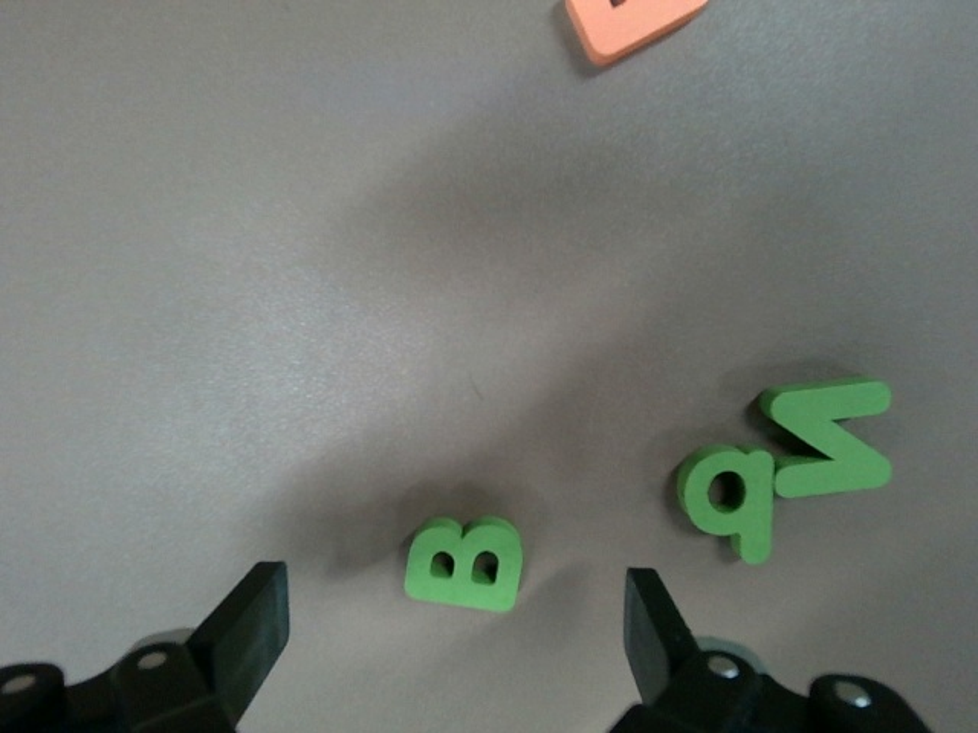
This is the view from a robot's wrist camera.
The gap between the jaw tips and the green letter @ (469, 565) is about 10 mm.
